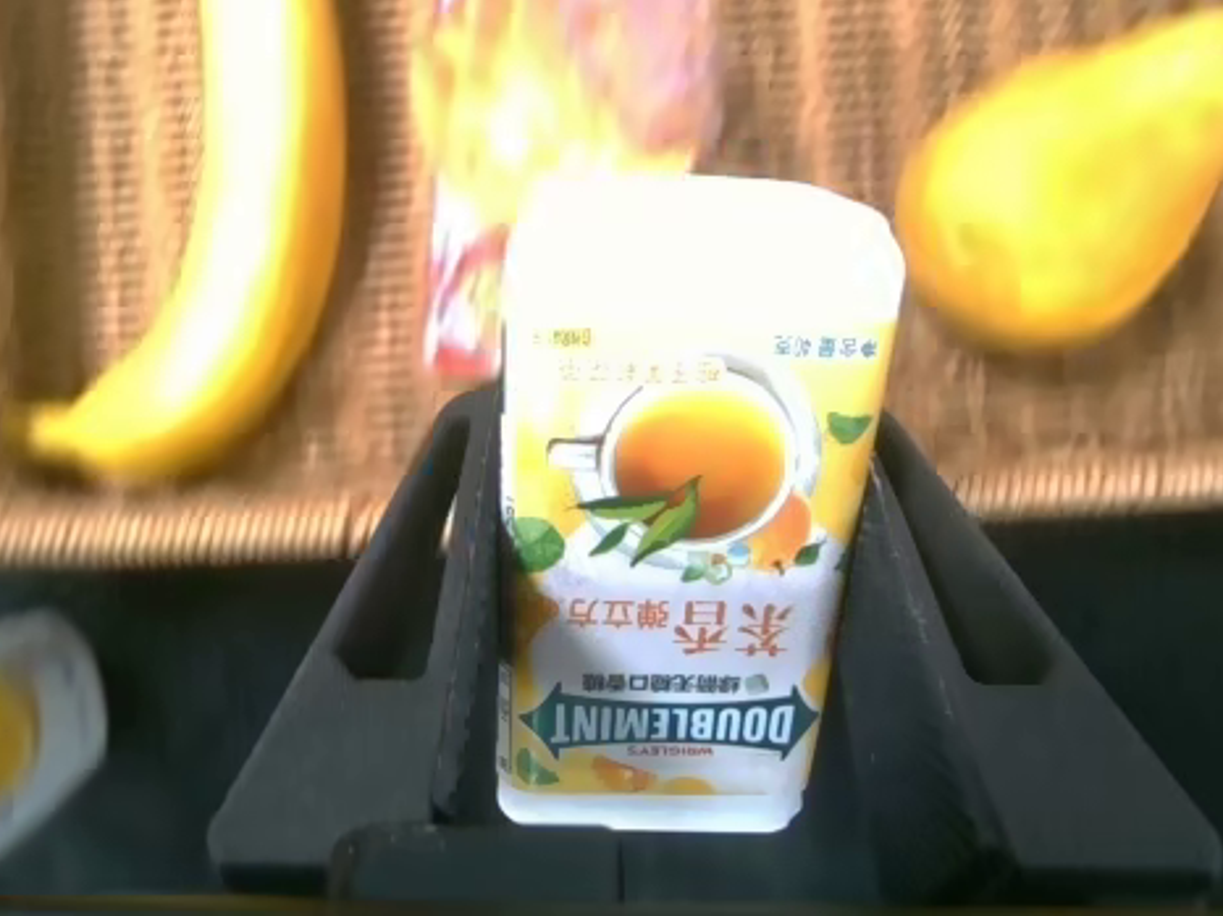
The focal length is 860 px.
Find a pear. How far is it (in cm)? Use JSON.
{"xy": [1072, 195], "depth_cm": 18.3}
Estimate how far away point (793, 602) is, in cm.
9.6
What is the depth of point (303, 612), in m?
0.262
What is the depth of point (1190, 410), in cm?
24.5
